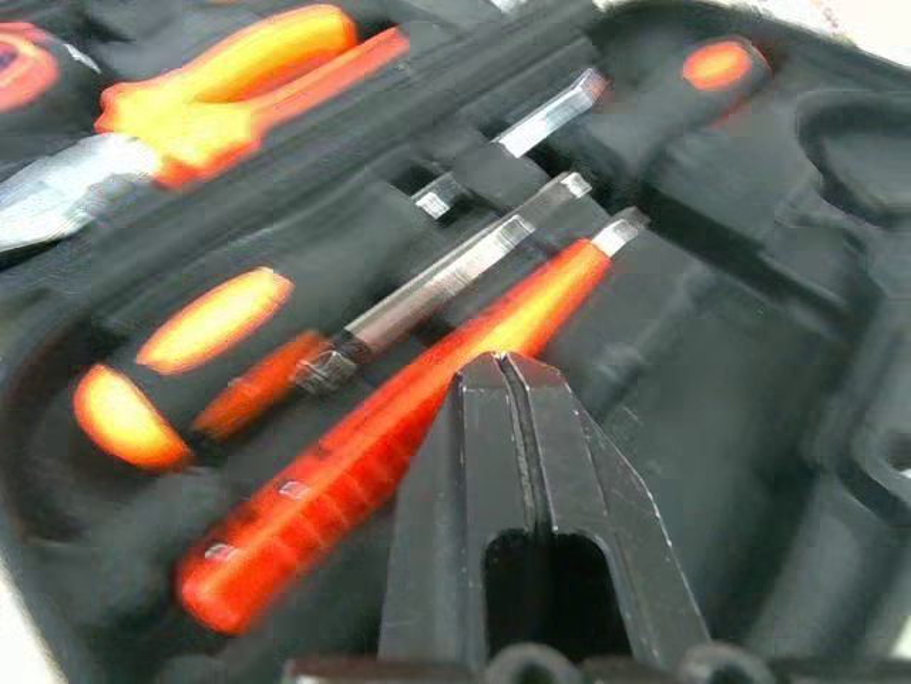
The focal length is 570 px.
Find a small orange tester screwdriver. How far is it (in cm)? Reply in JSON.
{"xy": [385, 443], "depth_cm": 10.1}
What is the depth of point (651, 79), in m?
0.172
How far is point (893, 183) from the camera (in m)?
0.151
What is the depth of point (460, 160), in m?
0.149
